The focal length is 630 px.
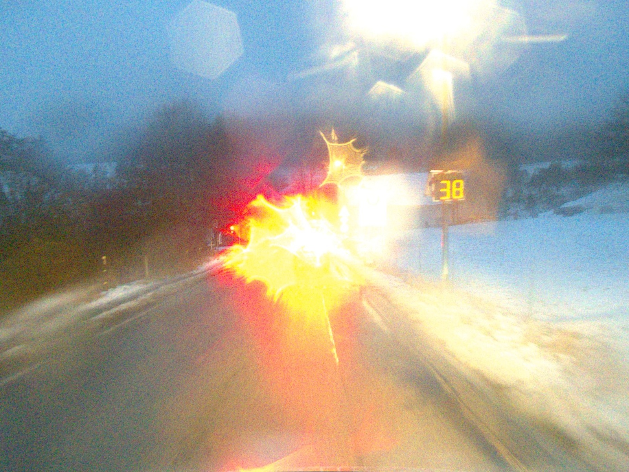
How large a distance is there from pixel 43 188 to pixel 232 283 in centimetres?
736

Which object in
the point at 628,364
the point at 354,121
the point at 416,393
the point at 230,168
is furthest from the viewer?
the point at 230,168

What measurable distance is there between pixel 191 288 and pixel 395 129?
491 inches

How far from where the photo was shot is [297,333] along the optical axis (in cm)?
1005

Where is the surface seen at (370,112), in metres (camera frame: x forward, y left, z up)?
(28.37, -2.50, 5.27)

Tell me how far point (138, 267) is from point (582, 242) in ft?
74.0

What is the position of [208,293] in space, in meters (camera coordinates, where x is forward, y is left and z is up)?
(18.16, 3.02, -1.56)

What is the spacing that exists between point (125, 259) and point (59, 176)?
10959mm

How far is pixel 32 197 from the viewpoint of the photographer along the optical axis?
14.9 meters

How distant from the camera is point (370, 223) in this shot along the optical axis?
94.4 feet

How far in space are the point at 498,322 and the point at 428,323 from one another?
147cm

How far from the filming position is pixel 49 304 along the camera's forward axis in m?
16.9

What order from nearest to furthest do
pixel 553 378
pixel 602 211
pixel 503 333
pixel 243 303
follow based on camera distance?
pixel 553 378 < pixel 503 333 < pixel 243 303 < pixel 602 211

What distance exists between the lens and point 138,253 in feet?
87.9

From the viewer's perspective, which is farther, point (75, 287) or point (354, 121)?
point (354, 121)

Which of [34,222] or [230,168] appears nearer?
[34,222]

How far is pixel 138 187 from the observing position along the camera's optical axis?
28065 millimetres

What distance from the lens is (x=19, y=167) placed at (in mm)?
15169

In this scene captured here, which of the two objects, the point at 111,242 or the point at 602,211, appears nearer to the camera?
the point at 111,242

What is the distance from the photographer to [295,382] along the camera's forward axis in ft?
22.8

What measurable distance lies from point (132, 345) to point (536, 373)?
5878 millimetres

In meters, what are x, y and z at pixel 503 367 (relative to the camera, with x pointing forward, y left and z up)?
(7.37, -2.19, -1.45)

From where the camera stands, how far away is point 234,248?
79452 millimetres
